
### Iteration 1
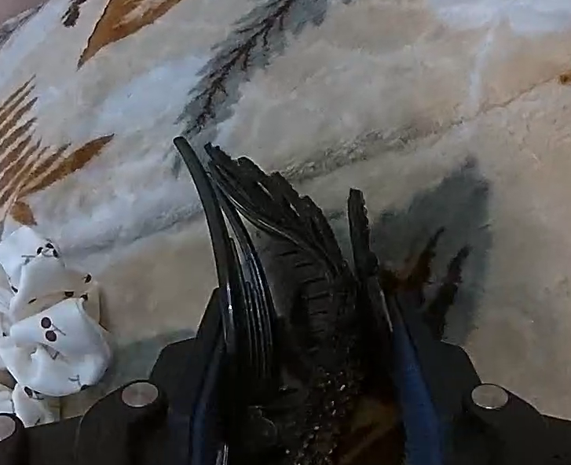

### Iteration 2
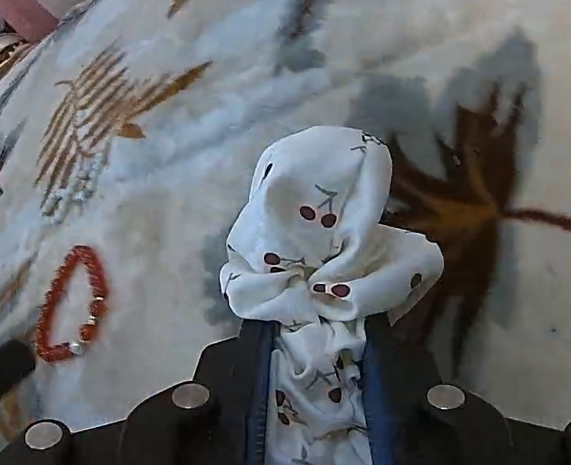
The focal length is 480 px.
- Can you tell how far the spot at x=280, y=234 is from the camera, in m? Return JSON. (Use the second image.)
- {"value_m": 0.104}
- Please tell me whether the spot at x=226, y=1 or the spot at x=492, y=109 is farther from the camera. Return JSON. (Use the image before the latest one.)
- {"value": "spot at x=226, y=1"}
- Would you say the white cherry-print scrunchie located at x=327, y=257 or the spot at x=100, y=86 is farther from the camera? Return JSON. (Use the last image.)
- {"value": "spot at x=100, y=86"}
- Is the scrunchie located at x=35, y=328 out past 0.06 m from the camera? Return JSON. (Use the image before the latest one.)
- {"value": true}
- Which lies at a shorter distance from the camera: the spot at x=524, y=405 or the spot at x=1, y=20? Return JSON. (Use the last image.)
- {"value": "spot at x=524, y=405"}
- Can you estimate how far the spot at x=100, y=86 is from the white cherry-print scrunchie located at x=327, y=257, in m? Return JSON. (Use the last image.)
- {"value_m": 0.273}
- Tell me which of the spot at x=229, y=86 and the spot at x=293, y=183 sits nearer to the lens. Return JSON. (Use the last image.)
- {"value": "spot at x=293, y=183"}
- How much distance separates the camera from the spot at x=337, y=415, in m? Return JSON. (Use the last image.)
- {"value_m": 0.098}
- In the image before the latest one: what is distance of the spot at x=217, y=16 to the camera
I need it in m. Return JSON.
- {"value_m": 0.223}
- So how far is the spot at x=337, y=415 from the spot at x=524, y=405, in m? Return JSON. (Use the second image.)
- {"value_m": 0.052}
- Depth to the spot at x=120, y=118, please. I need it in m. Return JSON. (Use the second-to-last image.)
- {"value_m": 0.217}
